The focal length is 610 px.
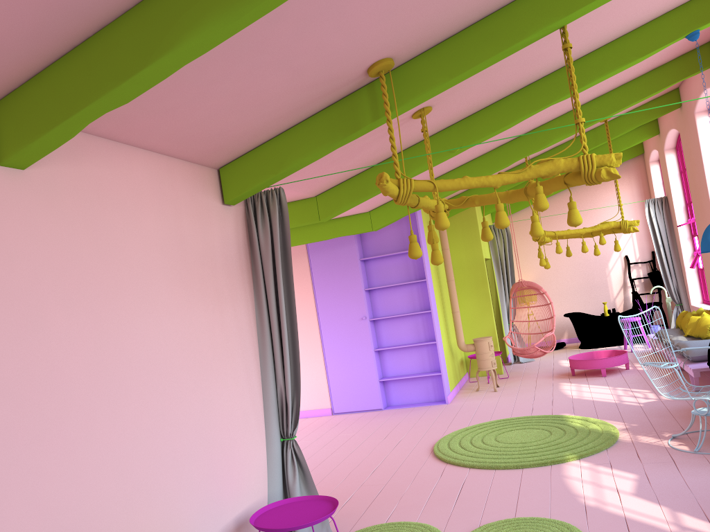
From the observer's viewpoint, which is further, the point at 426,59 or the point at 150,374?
the point at 426,59

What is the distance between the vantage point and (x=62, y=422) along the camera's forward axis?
2947mm

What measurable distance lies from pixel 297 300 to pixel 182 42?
7.42m

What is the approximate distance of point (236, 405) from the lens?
176 inches

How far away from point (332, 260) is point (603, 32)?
207 inches

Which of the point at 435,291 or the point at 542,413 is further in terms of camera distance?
the point at 435,291

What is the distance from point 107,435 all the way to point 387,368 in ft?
21.9

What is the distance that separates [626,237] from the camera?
13317 millimetres

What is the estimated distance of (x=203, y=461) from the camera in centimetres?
398

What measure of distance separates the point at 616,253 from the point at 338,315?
714 cm

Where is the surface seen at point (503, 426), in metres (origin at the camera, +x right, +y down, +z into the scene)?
(1.72, 1.77, 7.10)

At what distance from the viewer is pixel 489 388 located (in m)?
9.79

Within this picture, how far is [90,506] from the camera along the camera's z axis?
303cm

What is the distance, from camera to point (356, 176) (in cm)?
652

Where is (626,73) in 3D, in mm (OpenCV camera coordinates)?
(3143, -2310, 7119)

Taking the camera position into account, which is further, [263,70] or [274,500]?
[274,500]

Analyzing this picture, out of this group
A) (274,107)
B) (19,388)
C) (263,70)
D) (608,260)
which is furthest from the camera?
(608,260)

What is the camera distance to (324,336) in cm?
966

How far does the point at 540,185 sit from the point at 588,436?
3.17m

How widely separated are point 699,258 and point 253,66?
1002cm

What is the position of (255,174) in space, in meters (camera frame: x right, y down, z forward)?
(-0.75, -0.75, 4.65)

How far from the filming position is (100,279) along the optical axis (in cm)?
335

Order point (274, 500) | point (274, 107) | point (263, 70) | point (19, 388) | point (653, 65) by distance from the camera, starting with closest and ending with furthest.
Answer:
1. point (19, 388)
2. point (263, 70)
3. point (274, 107)
4. point (274, 500)
5. point (653, 65)
